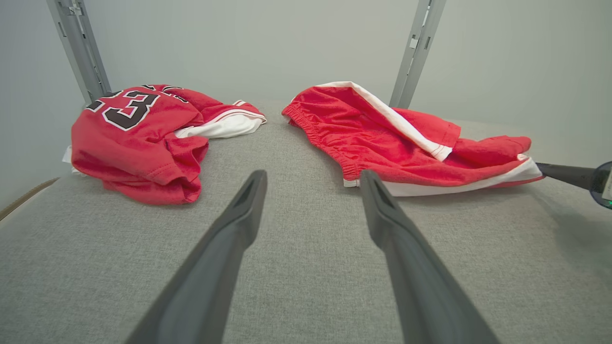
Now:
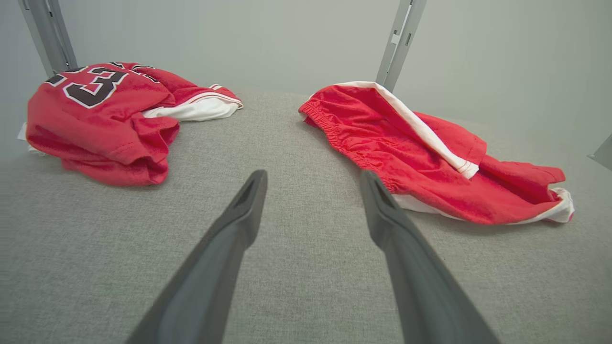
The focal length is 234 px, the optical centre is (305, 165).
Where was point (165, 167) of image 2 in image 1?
[198, 185]
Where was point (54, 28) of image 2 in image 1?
[87, 51]
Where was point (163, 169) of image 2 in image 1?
[196, 187]
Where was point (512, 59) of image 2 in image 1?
[539, 56]
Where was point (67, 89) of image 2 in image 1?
[105, 113]
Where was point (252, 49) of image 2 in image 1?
[271, 61]
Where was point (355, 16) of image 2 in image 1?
[373, 23]
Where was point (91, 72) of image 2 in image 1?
[126, 96]
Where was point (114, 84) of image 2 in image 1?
[148, 106]
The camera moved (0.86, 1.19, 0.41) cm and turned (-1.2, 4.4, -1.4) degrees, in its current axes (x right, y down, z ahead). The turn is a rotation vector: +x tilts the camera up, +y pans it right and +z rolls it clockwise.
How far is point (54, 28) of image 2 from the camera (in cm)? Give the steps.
Match in image 1: (87, 51)
Lens distortion: too large to triangulate
Estimated depth ≈ 61.3 cm
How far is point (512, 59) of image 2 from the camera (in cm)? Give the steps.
Match in image 1: (539, 56)
Lens distortion: too large to triangulate
Estimated depth ≈ 75.9 cm
